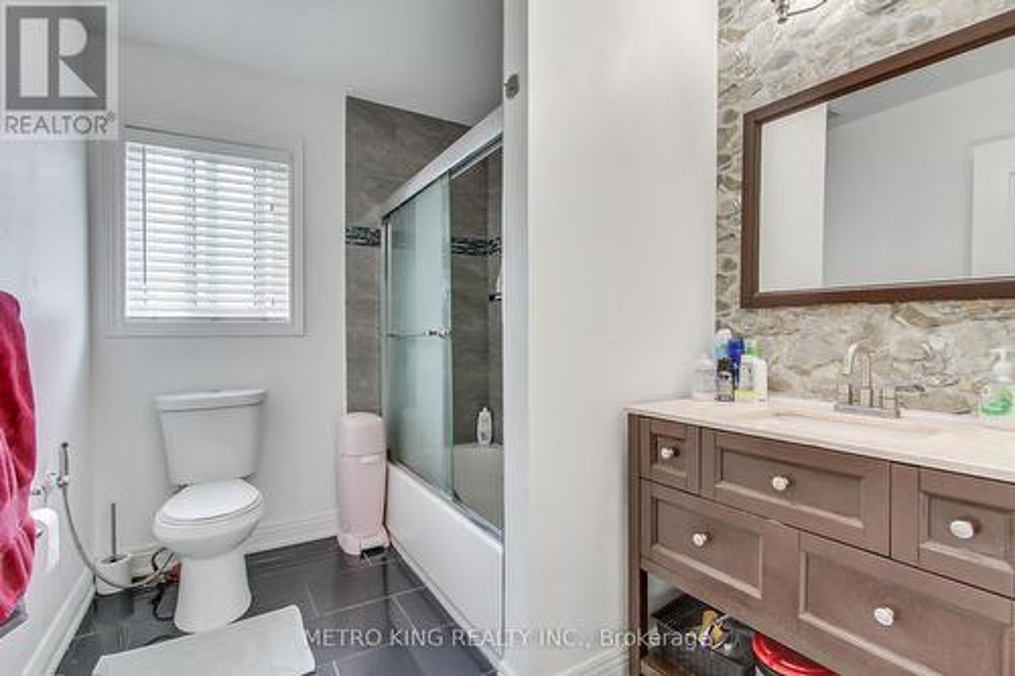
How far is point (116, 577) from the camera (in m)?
2.08
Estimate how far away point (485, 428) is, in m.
2.61
